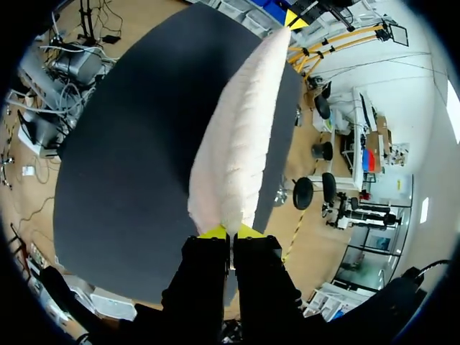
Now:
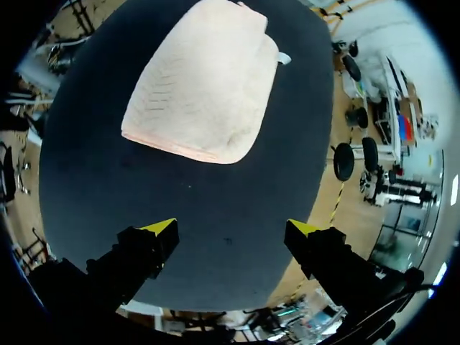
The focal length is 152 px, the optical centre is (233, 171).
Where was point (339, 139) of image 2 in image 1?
[304, 169]
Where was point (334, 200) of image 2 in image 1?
[295, 224]
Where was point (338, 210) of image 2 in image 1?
[299, 233]
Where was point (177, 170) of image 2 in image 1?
[177, 217]
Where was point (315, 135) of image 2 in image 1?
[267, 191]
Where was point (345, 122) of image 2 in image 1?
[311, 154]
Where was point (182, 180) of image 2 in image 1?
[180, 222]
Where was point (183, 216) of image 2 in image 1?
[179, 243]
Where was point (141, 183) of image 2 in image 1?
[154, 223]
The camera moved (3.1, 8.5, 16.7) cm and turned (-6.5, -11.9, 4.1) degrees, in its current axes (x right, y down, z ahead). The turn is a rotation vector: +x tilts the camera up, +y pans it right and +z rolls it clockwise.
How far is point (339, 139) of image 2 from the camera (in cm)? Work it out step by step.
In image 1: (304, 169)
Lens distortion: too large to triangulate
Depth ≈ 131.0 cm
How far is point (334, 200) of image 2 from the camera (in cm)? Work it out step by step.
In image 1: (295, 224)
Lens distortion: too large to triangulate
Depth ≈ 137.1 cm
